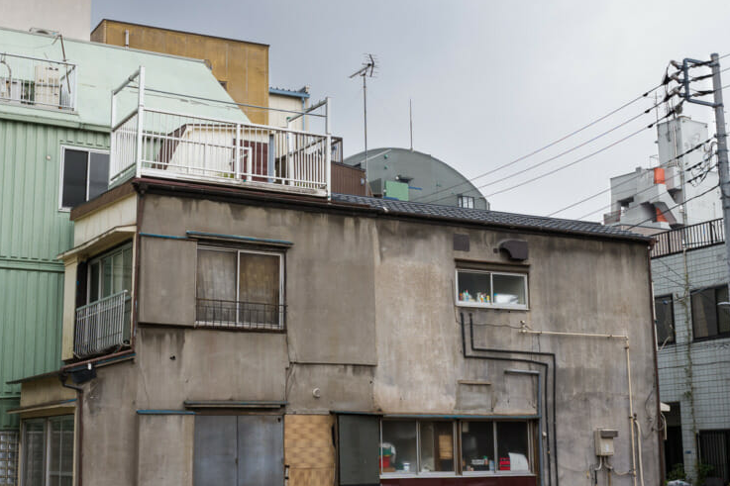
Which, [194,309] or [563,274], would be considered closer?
[194,309]

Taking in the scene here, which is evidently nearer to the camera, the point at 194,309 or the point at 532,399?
the point at 194,309

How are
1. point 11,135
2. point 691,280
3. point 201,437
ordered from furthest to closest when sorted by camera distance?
point 691,280 → point 11,135 → point 201,437

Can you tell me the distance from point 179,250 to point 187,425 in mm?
3061

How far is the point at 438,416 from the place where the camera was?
826 inches

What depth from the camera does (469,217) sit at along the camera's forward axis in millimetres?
22696

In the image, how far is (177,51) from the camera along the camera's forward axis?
3405 cm

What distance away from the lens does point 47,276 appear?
21.9 m

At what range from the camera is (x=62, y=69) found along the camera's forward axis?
25.3 metres

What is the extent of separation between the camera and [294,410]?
1944 cm

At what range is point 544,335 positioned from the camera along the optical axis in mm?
22649

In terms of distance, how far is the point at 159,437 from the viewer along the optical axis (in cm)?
1795

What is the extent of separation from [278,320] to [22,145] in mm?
6996

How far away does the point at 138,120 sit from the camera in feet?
61.9

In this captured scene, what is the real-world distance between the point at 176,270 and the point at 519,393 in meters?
7.87

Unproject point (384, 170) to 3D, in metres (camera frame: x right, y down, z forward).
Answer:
(0.68, -2.48, 36.19)

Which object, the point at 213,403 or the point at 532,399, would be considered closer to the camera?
the point at 213,403

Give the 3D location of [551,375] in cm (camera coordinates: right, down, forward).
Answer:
(394, 281, 2243)

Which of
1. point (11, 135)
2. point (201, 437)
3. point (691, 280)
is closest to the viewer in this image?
point (201, 437)

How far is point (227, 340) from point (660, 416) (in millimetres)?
10639

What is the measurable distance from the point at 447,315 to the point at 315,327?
3108 mm

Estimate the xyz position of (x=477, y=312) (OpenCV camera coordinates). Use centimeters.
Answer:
(235, 144, 2201)

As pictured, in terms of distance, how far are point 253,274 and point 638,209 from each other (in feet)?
94.8
